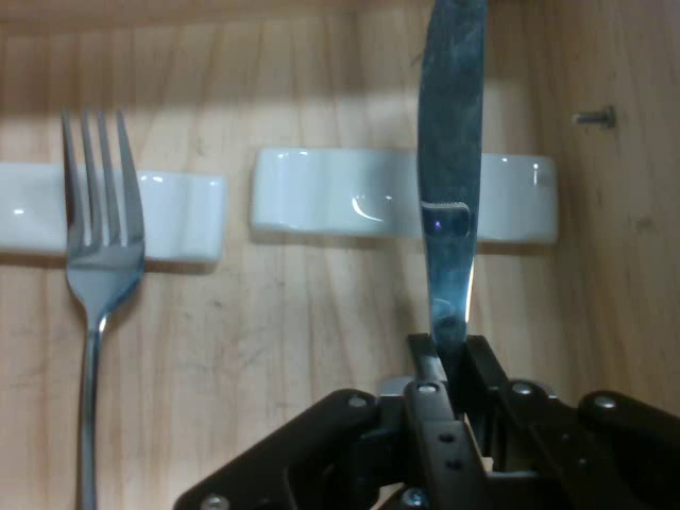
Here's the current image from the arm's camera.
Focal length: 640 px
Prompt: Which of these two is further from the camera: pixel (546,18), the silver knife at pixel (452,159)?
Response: Pixel (546,18) is the more distant one.

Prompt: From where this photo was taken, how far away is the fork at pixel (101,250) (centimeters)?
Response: About 23.4 centimeters from the camera.

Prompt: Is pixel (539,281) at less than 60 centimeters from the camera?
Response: Yes.

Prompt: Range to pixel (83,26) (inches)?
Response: Roughly 10.3 inches from the viewpoint.

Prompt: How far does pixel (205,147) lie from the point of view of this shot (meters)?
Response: I'd estimate 0.256 meters.

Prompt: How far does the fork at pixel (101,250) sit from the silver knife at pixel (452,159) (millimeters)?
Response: Approximately 133 millimeters.

